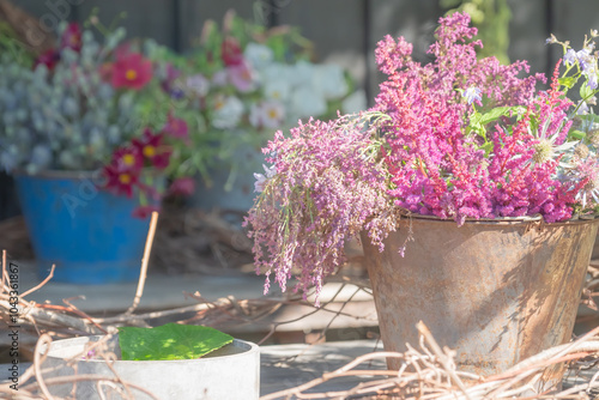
The blue ceramic pot and the dried twig @ <144, 264>: which is the larger item?
Answer:
the blue ceramic pot
How wide is the pink flower cluster @ <457, 150> from the gripper's point of view?
Answer:
roughly 0.8 ft
What is the direct line distance between the dried twig @ <144, 264> and the blue ceramic pot @ <82, 228>?
Answer:
roughly 2.7 ft
Which one is farther, camera-wise: the blue ceramic pot or the dried twig @ <144, 264>?
Answer:
the blue ceramic pot
Quick one: depth of the pink flower cluster @ <457, 150>?
Answer:
roughly 4.1 ft
